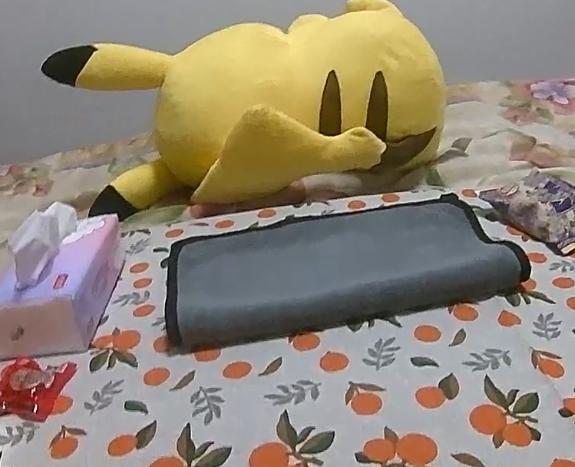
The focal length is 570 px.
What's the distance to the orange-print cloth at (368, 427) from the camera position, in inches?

Roughly 13.2 in.

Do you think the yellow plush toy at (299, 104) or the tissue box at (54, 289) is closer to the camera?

The tissue box is nearer.

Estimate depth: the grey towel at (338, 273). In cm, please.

The grey towel at (338, 273) sits about 47.4 cm away.

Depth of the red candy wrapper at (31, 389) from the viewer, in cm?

Around 38.3 cm.

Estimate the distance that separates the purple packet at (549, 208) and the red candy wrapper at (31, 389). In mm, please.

Best guess: 497 mm.

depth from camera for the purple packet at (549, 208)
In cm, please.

Around 53.3 cm.

